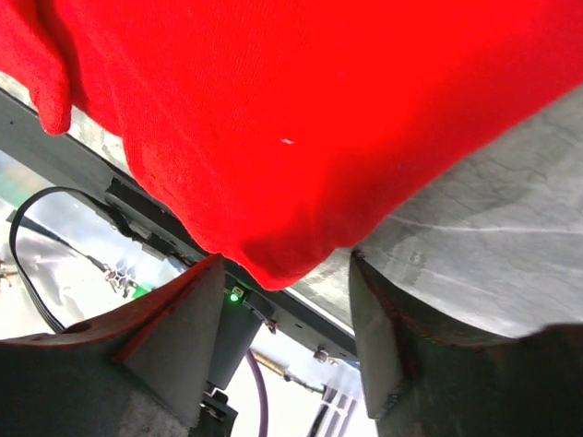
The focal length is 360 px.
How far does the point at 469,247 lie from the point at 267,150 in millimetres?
66

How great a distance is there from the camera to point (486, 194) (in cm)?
8.6

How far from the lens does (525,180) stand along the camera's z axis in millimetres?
77

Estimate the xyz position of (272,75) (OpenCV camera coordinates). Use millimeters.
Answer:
(-4, -33, 83)

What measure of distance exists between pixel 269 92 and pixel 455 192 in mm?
52

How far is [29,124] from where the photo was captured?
0.21 metres

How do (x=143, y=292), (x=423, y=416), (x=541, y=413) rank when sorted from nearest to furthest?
(x=541, y=413) < (x=423, y=416) < (x=143, y=292)

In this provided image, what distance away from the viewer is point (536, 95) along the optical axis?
0.197ft

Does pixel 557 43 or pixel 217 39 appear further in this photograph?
pixel 217 39

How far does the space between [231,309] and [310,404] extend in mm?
546

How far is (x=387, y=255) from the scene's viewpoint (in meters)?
0.13

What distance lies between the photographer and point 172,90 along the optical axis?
4.12 inches

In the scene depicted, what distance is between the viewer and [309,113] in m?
0.09

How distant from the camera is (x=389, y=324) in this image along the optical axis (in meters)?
0.08

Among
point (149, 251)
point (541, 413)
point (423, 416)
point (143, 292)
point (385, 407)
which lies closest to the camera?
point (541, 413)

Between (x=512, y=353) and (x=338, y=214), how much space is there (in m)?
0.07

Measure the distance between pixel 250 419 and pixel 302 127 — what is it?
0.88 metres

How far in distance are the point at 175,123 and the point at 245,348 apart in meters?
0.17

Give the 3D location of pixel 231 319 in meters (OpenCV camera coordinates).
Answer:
(-0.037, 0.062, 0.224)

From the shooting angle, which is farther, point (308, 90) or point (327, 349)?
point (327, 349)

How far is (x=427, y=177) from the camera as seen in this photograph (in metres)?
0.09

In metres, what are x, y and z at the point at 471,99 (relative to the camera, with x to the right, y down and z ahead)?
(0.033, -0.022, 0.065)

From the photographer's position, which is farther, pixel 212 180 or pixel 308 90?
pixel 212 180
